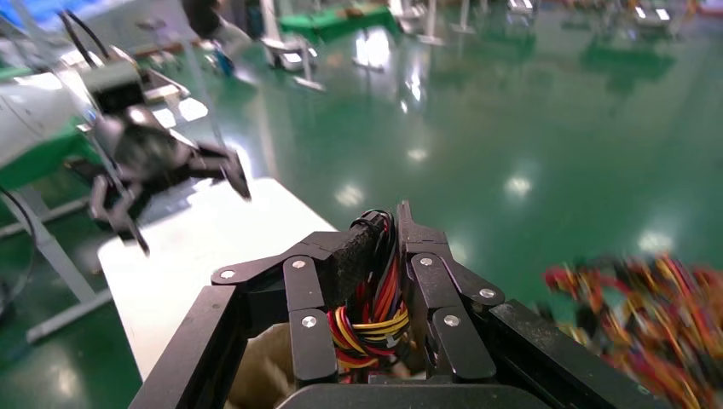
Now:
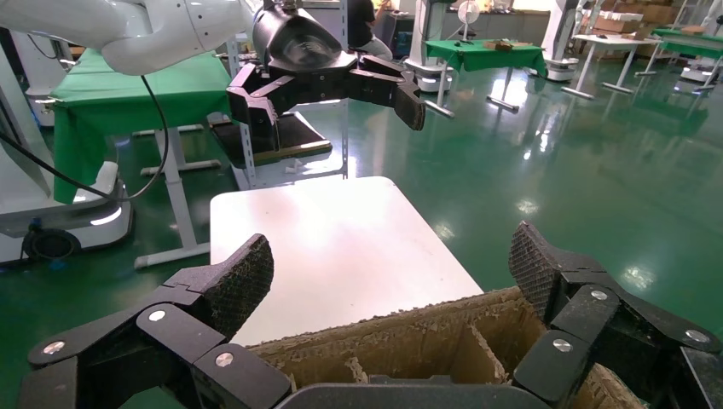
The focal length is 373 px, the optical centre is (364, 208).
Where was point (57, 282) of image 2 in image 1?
out of view
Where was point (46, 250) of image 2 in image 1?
out of view
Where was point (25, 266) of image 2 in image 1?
out of view
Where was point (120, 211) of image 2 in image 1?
out of view
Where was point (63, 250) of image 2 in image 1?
out of view
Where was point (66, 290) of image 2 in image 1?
out of view
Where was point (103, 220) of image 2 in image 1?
out of view
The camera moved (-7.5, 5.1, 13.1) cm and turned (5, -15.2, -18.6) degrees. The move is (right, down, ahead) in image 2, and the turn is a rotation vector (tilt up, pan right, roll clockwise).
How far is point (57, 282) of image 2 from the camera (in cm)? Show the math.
In image 1: out of view, so can't triangulate
Estimated depth ~ 167.2 cm
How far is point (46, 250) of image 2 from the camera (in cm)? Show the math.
In image 1: out of view, so can't triangulate
Estimated depth ~ 171.6 cm
